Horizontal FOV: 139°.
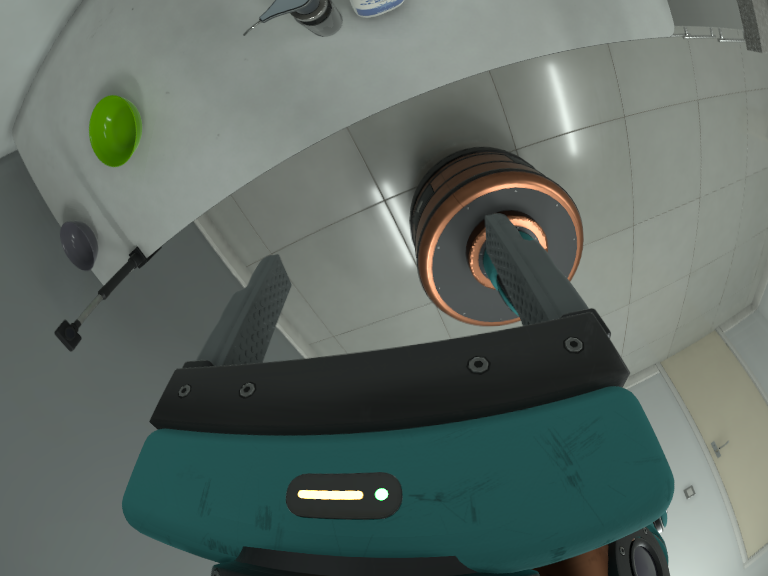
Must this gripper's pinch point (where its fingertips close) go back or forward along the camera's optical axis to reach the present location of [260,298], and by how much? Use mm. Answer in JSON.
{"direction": "back", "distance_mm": 24}

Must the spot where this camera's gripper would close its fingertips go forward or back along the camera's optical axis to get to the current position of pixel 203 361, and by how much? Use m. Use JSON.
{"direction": "back", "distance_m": 0.062}

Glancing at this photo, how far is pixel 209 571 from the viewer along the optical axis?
0.627 metres

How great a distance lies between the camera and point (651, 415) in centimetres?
178.1

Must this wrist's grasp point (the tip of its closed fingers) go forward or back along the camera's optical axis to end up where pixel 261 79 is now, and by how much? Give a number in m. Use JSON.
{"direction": "forward", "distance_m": 0.253}

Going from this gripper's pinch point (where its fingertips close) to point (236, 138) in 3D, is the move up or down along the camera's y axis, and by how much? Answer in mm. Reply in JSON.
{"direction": "up", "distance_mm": 238}

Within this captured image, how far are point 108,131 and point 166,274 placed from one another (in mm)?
718

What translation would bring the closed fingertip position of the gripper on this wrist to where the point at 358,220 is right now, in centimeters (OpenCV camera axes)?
(-11.0, -27.7, 121.0)

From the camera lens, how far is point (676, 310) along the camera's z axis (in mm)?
1688

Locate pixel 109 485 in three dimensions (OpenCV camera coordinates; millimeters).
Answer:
(-750, 540, 511)

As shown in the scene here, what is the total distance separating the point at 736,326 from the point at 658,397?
4.164ft

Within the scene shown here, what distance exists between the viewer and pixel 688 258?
4.658 ft

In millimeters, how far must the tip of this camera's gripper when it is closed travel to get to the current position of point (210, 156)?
500

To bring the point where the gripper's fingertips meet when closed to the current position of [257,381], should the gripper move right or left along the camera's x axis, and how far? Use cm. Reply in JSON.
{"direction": "left", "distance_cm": 2.8}

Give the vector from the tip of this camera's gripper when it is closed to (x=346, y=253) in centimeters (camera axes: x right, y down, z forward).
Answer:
(-17.3, -14.2, 130.8)

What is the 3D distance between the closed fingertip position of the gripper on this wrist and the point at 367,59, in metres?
0.409

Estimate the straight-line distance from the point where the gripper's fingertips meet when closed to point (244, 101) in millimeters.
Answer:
459

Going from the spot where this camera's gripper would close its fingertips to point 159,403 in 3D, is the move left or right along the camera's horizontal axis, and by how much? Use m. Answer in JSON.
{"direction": "left", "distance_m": 0.058}

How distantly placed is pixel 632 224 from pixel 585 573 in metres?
1.855

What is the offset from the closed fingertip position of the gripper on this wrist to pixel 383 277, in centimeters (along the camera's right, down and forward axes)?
(-0.1, -3.3, 138.7)
